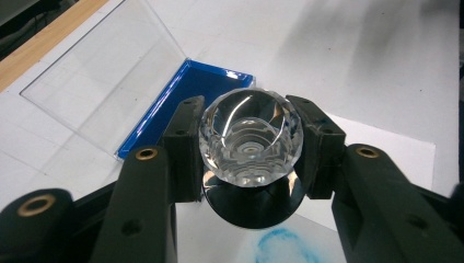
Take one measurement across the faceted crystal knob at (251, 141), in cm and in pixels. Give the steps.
True span ≈ 4.0 cm
Endpoints: (251, 88), (251, 186)
Apparent span = 186 - 88 = 98 px
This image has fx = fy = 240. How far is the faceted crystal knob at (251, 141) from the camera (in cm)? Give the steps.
Distance = focal length × true span / apparent span = 240 × 4.0 / 98 = 9.8 cm
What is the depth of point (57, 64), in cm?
17.9
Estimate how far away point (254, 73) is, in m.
0.273
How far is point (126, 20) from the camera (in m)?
0.219
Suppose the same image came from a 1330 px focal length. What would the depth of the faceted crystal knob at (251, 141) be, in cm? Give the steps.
Distance = focal length × true span / apparent span = 1330 × 4.0 / 98 = 54.3 cm
